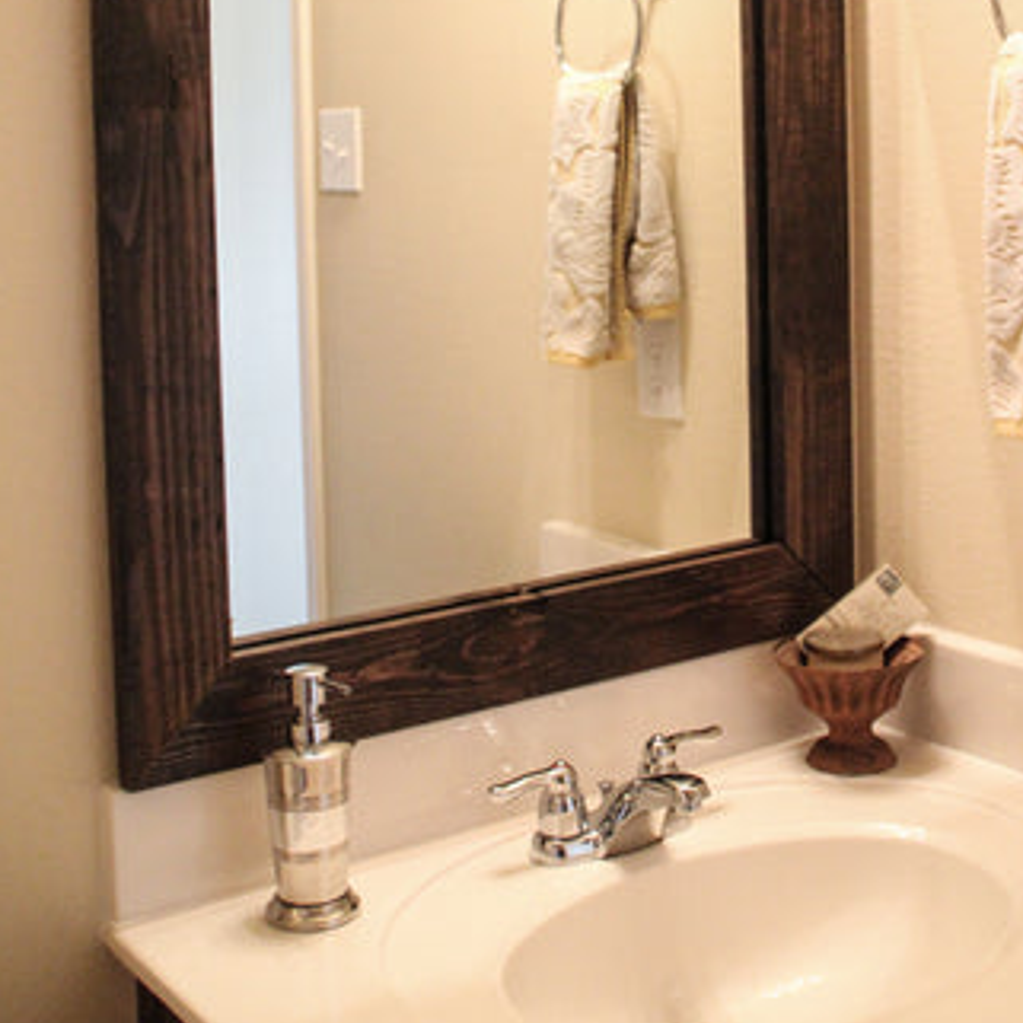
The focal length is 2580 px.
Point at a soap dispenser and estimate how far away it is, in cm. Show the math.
Location: (310, 814)
Edges: (310, 661), (310, 932)
Size in pixels = 932 − 661 = 271 px
Physical size ≈ 20.6 cm
Distance from the camera = focal length × physical size ÷ size in pixels = 2580 × 20.6 ÷ 271 = 196.1 cm
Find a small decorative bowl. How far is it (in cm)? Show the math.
Location: (849, 705)
Edges: (849, 772), (852, 667)
Size in pixels = √((852 − 849)² + (772 − 667)²) = 105 px
Physical size ≈ 9.1 cm
Distance from the camera = focal length × physical size ÷ size in pixels = 2580 × 9.1 ÷ 105 = 223.6 cm
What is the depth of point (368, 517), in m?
2.13
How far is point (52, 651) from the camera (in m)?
1.98
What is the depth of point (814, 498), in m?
2.37
